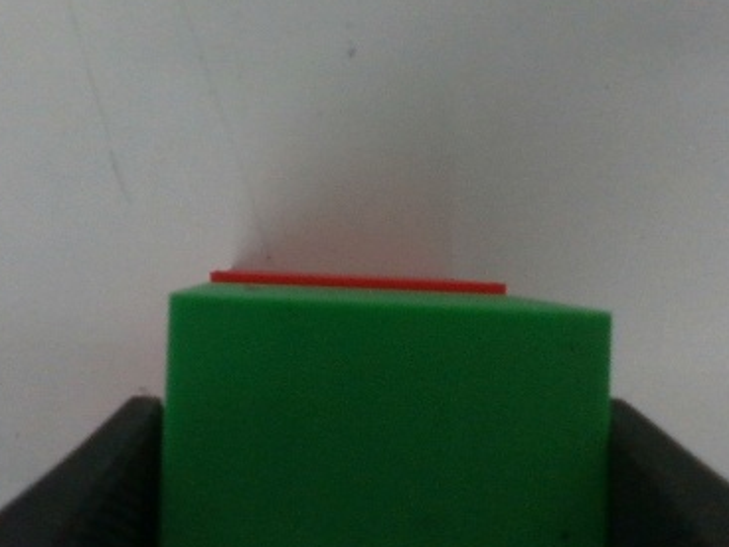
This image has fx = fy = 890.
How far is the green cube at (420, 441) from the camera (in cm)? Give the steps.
True span ≈ 5.1 cm
Edge pixels: (164, 436), (605, 446)
Apparent span = √((605 − 164)² + (446 − 436)²) = 441 px
Distance from the camera = focal length × true span / apparent span = 890 × 5.1 / 441 = 10.3 cm
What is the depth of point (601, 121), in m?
0.20
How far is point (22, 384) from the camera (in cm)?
18.7
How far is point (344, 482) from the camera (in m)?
0.10
